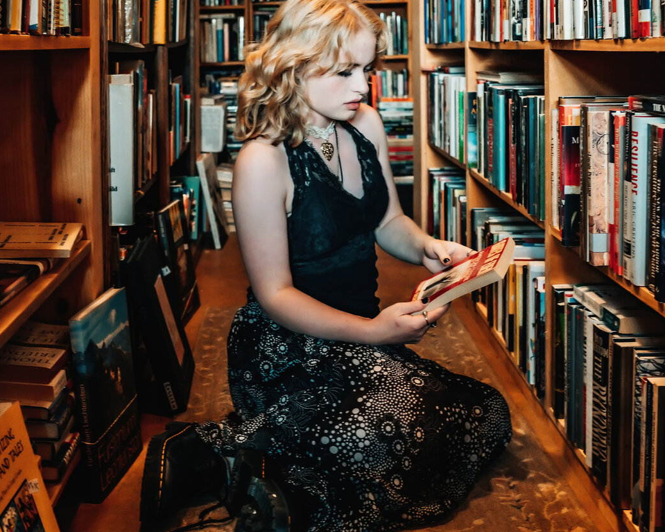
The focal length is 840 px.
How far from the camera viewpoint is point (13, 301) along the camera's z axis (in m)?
1.33

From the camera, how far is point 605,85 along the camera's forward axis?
5.95 ft

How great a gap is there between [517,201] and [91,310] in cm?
114

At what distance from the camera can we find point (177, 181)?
12.5 ft

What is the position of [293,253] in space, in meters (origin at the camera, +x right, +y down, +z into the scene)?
(-0.08, -0.03, 1.79)

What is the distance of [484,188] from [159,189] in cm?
115

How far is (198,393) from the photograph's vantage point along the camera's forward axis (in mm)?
2307

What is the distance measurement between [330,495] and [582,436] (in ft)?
1.74

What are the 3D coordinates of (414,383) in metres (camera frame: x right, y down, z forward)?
(0.16, 0.23, 1.67)

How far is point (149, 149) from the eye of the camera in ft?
8.80

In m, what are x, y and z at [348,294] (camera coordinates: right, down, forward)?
(0.04, 0.06, 1.83)

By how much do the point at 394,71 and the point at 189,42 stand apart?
1.89 metres

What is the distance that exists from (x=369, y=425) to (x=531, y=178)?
0.81 metres

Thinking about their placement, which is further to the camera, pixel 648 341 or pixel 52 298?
pixel 52 298

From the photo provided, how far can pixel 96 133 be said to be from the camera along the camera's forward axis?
1786 millimetres

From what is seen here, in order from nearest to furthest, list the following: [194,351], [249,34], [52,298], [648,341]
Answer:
[648,341]
[52,298]
[194,351]
[249,34]

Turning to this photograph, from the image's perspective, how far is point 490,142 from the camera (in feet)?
8.43

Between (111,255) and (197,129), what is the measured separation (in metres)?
2.12

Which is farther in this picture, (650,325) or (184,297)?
(184,297)

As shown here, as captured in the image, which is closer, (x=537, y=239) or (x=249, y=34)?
(x=537, y=239)

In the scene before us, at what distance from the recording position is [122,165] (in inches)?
81.5

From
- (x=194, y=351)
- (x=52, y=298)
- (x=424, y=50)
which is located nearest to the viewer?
(x=52, y=298)

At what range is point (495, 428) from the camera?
184 centimetres
